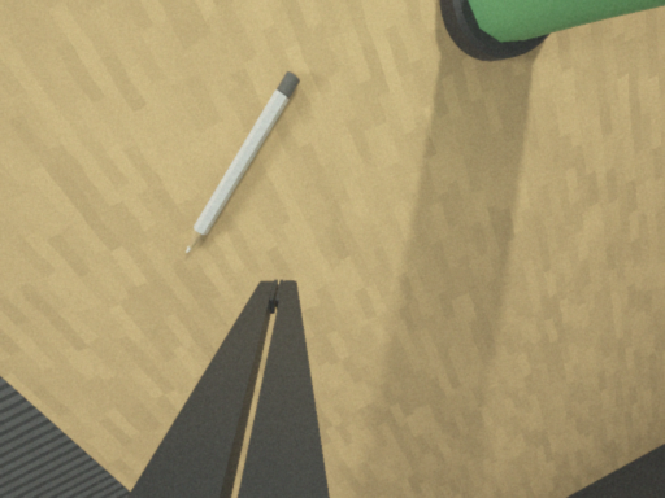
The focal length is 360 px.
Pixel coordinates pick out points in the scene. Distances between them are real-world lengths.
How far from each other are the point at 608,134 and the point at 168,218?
1.211 ft

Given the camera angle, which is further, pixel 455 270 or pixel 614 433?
pixel 614 433

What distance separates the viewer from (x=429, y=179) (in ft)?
0.959

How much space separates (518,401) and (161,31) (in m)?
0.476

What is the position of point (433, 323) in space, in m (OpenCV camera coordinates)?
(0.096, 0.071, 0.344)

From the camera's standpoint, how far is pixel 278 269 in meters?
0.291

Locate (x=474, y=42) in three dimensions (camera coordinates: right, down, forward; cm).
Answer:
(9.6, -14.0, 24.5)

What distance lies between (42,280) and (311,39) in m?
0.251

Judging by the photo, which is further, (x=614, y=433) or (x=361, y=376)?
(x=614, y=433)

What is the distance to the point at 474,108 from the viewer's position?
0.280 meters

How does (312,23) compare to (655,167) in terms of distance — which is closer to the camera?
(312,23)

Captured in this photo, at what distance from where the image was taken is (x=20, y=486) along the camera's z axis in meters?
1.046

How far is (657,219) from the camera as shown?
35.9 cm

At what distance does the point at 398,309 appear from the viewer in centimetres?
32.9

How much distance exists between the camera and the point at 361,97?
0.851ft

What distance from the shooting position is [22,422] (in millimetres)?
979

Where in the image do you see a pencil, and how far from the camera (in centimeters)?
[244,157], 24.7 centimeters

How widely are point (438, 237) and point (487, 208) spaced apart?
0.164ft
